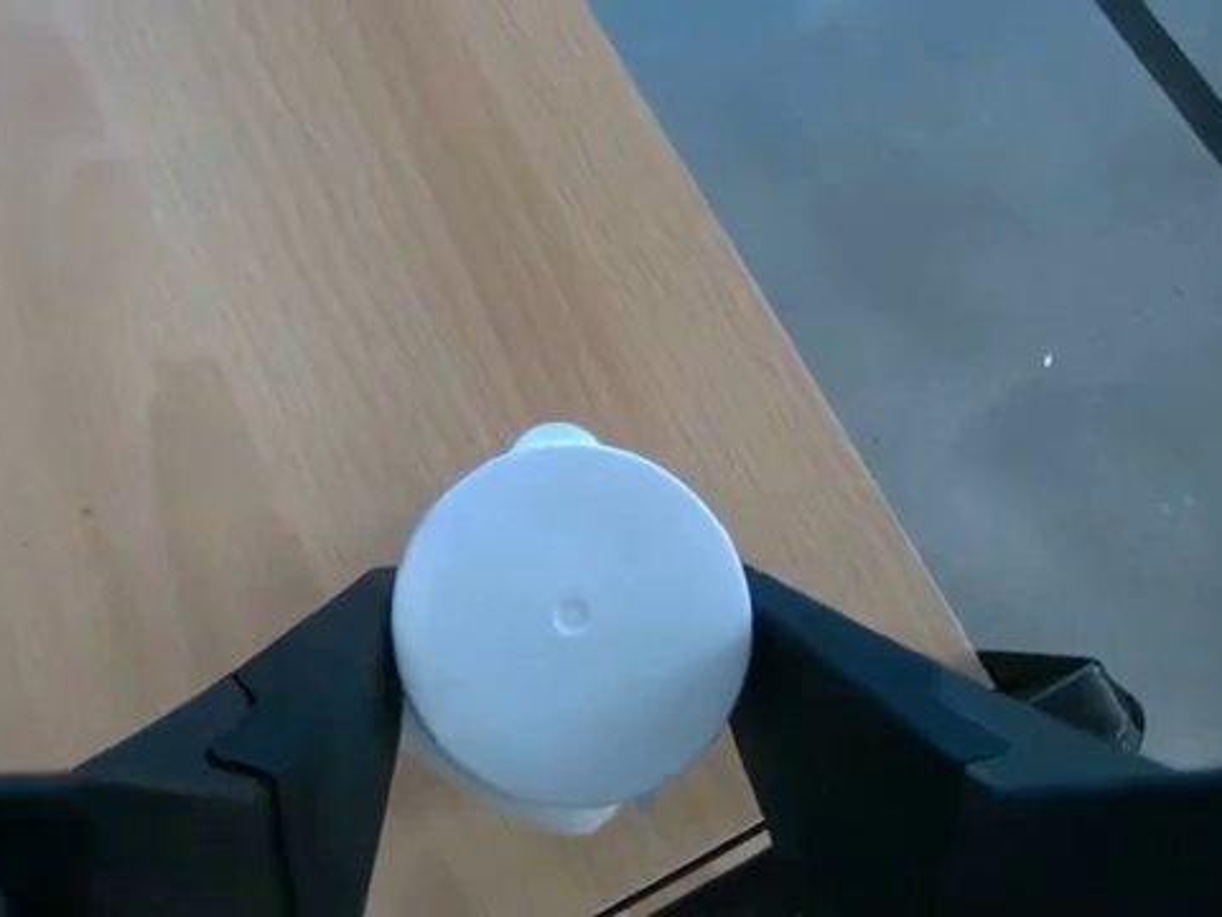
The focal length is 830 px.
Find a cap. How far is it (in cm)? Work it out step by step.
Position in the image: (428, 689)
Endpoints: (451, 765), (689, 487)
Size in pixels = sqrt((689 - 451)^2 + (765 - 487)^2) = 366 px
Real size: about 3.9 cm
Depth = focal length * real size / size in pixels = 830 * 3.9 / 366 = 8.8 cm
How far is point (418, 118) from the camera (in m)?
0.193
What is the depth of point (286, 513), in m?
0.174
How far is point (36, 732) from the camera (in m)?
0.164
